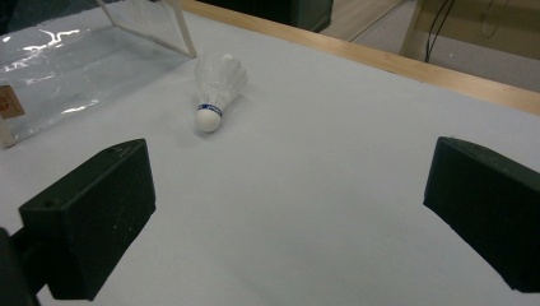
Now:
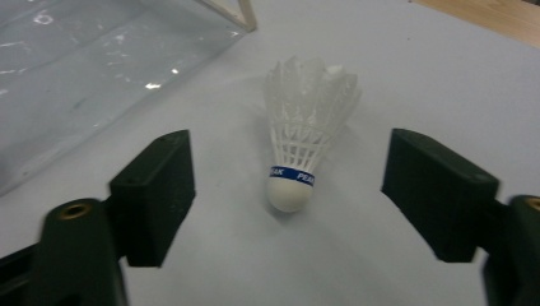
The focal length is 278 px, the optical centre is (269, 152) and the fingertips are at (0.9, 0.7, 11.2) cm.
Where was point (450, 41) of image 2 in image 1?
[311, 60]
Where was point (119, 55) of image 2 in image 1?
[103, 71]
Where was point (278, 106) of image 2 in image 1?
[200, 76]
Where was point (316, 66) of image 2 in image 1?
[220, 56]
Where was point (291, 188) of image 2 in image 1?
[208, 114]
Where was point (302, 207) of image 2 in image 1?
[215, 128]
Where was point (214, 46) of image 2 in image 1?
[168, 65]
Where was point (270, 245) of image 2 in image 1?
[197, 150]
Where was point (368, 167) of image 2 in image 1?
[257, 114]
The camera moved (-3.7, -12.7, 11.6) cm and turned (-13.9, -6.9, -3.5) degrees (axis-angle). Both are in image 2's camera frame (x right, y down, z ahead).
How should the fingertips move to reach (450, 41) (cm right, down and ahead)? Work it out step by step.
In image 1: (311, 60)
Lens distortion: small
With the camera's turn undone = (311, 60) rotated by (13.9, 6.9, 3.5) degrees = (362, -23)
Shift in x = 362 - 450 = -88 px
Pixels from centre = 362 - 269 = 93 px
Depth = (focal length * move right - pixels from centre * move ahead) / shift = (278 * (-3.7) - 93 * 11.6) / (-88) = (-1028.6 - 1078.8) / (-88) = -2107.4 / (-88) = 23.9 cm
Right of the camera: about 15.7 cm
Down from the camera: about -9.7 cm
From the fingertips = (right, down, depth) - fingertips = (15.7, -9.7, 23.9) - (0.9, 0.7, 11.2) = (14.8, -10.4, 12.7) cm
If I closed now, would that point be between the fingertips? no
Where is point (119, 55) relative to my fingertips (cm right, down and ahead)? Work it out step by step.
In image 1: (103, 71)
Lens distortion: small
With the camera's turn undone = (103, 71) rotated by (13.9, 6.9, 3.5) degrees = (138, -11)
Shift in y = -11 - 55 = -66 px
Pixels from centre = -11 - 152 = -163 px
Depth = (focal length * move down - pixels from centre * move ahead) / shift = (278 * (-12.7) - (-163) * 11.6) / (-66) = (-3530.6 - (-1890.8)) / (-66) = -1639.8 / (-66) = 24.8 cm
Right of the camera: about -13.6 cm
Down from the camera: about -8.8 cm
From the fingertips = (right, down, depth) - fingertips = (-13.6, -8.8, 24.8) - (0.9, 0.7, 11.2) = (-14.5, -9.5, 13.6) cm
If I closed now, would that point be between the fingertips? no
